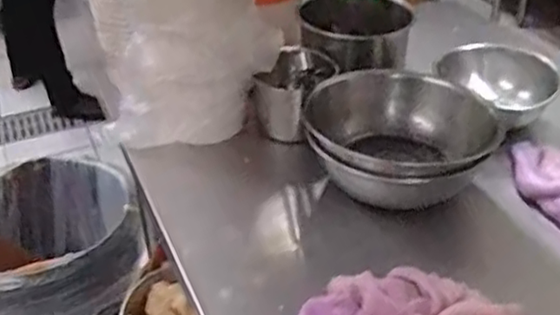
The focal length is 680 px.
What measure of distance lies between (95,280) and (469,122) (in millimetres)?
715

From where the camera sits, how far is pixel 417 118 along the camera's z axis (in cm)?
85.3

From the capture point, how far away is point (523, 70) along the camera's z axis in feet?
3.09

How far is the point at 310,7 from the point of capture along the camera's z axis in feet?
3.24

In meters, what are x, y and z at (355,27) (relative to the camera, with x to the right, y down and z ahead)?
(0.112, -0.192, 0.993)

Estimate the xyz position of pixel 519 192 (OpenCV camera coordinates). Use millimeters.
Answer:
(284, 41, 793)

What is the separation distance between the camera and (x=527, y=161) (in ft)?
2.73

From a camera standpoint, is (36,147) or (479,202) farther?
(36,147)

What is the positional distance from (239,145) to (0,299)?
21.53 inches

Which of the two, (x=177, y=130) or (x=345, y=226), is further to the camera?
(x=177, y=130)

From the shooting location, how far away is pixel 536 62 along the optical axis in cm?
94.3

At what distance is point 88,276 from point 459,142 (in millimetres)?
702

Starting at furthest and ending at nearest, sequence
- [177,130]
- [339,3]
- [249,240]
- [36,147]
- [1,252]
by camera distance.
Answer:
1. [36,147]
2. [1,252]
3. [339,3]
4. [177,130]
5. [249,240]

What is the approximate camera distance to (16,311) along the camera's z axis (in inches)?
45.79

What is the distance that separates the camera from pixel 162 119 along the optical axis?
2.912ft

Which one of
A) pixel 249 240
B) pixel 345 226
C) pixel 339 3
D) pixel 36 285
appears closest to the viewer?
pixel 249 240

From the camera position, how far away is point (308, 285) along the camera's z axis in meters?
0.69

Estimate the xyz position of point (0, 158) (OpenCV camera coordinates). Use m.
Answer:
(-1.008, 0.003, 2.475)

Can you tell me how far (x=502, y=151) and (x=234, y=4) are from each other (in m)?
0.38

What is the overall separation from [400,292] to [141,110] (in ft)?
1.37

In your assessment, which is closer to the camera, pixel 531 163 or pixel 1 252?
pixel 531 163

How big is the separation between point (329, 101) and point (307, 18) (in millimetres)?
222

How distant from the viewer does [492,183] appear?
800mm
